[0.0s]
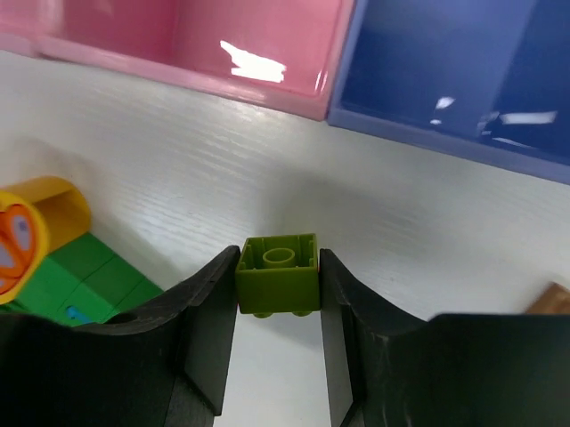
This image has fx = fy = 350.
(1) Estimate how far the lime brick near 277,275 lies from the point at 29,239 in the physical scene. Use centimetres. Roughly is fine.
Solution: Estimated: 11 centimeters.
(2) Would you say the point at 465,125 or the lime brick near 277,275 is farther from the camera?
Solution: It would be the point at 465,125.
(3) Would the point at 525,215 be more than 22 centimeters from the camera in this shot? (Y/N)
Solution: N
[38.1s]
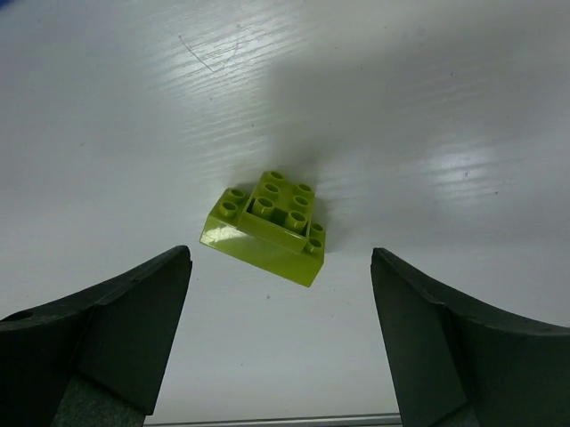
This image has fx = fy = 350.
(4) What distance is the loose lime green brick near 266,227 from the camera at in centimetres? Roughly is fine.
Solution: Close to 16 centimeters.
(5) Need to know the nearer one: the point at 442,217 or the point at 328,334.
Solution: It's the point at 442,217.
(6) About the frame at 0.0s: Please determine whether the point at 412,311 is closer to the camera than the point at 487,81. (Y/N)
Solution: N
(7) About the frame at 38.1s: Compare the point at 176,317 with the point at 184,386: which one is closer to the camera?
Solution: The point at 176,317 is closer to the camera.
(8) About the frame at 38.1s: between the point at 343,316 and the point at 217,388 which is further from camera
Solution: the point at 217,388
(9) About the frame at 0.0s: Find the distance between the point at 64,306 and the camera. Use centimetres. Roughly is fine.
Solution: I'd estimate 16 centimeters.
